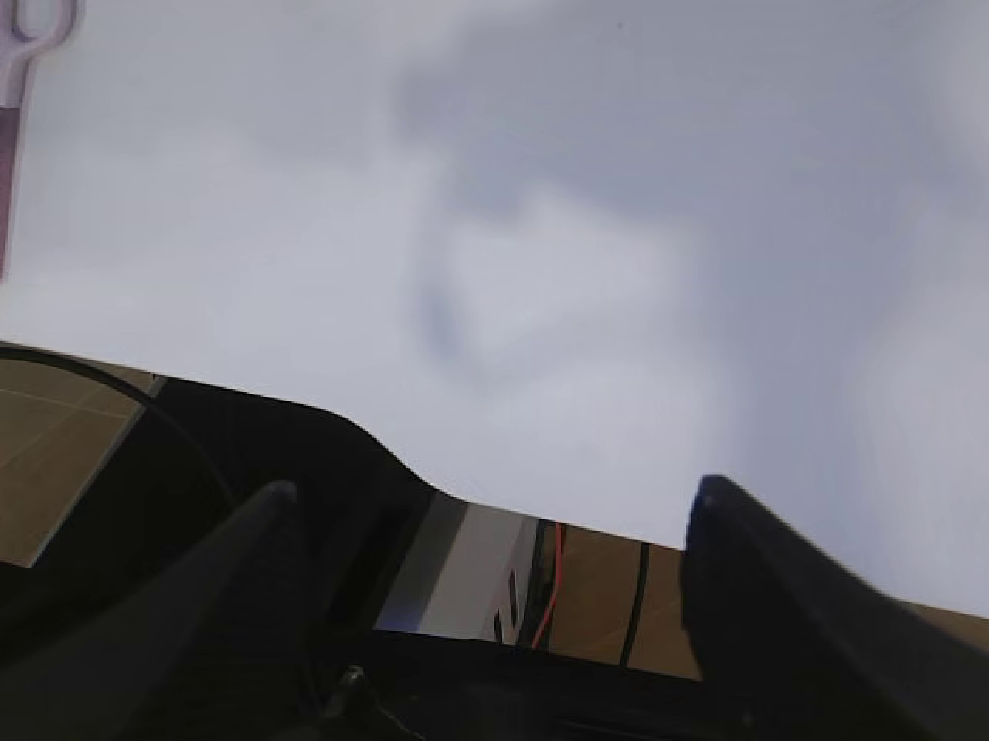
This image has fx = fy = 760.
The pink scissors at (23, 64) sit 24.7 cm from the gripper's fingertips.
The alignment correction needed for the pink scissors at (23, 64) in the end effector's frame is 15.7 cm to the left and 5.2 cm up.
